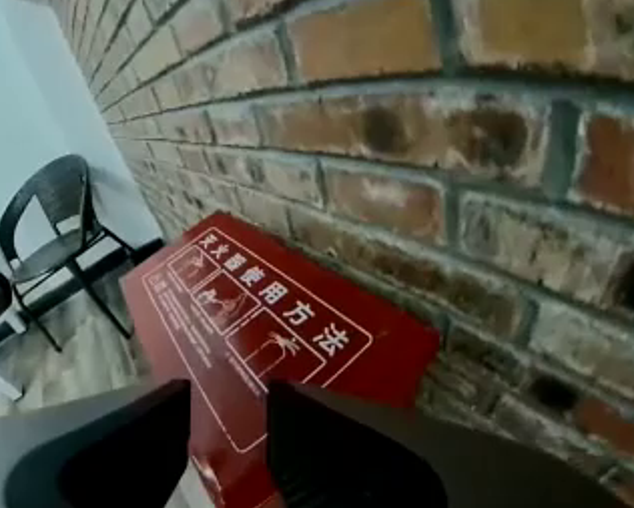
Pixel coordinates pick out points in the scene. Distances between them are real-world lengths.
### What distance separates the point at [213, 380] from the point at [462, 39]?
0.273 m

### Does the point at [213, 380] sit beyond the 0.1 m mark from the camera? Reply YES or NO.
YES

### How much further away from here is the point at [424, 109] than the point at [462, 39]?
0.039 m

